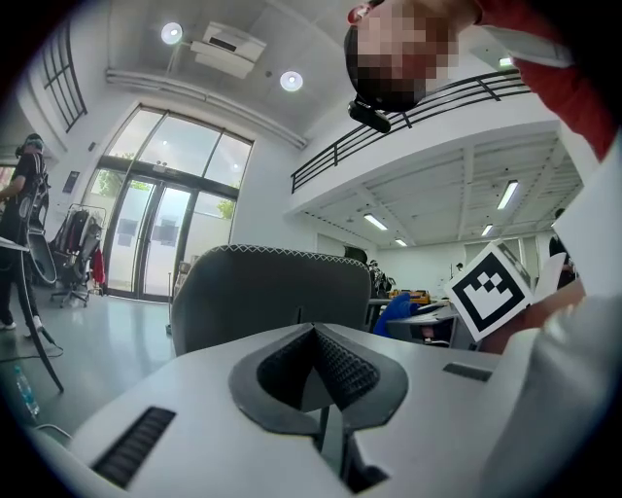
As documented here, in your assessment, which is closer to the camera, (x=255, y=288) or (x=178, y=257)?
(x=255, y=288)

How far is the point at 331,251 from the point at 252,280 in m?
5.020

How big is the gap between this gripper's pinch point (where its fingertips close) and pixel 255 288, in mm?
113

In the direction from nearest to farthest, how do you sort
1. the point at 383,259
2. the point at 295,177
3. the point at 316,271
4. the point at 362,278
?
the point at 316,271, the point at 362,278, the point at 295,177, the point at 383,259

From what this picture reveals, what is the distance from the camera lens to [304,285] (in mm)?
215

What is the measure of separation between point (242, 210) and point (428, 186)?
416.5 centimetres

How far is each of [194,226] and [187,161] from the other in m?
1.635

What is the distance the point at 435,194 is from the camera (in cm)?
259.8

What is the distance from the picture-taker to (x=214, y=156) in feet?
9.734

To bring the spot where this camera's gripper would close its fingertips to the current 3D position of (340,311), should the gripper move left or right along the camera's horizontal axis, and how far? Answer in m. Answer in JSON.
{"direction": "right", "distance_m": 0.045}

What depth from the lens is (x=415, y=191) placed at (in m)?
2.695

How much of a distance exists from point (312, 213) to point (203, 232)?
2990mm

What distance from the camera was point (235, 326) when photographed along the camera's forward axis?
178 mm

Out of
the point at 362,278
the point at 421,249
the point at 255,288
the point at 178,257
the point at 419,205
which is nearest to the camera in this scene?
the point at 255,288

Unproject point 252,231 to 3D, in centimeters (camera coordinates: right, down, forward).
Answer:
(-140.5, -46.2, 333.4)

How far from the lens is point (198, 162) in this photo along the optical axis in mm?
2726

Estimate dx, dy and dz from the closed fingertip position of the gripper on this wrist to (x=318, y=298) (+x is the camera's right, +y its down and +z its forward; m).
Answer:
(0.004, 0.023, 0.115)

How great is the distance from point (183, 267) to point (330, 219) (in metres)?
4.150

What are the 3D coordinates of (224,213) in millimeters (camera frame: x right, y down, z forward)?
(-2085, -885, 3152)

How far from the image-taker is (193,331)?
157mm

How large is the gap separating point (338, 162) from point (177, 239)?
3779mm

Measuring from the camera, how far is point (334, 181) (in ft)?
8.656

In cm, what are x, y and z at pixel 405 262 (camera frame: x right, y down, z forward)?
(439.0, 54.8, 608.2)

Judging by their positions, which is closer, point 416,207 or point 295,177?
point 416,207

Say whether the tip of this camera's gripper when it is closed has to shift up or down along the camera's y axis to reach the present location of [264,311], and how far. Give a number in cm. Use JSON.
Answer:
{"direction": "down", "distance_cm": 3.4}

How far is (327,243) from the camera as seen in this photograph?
499.1 cm
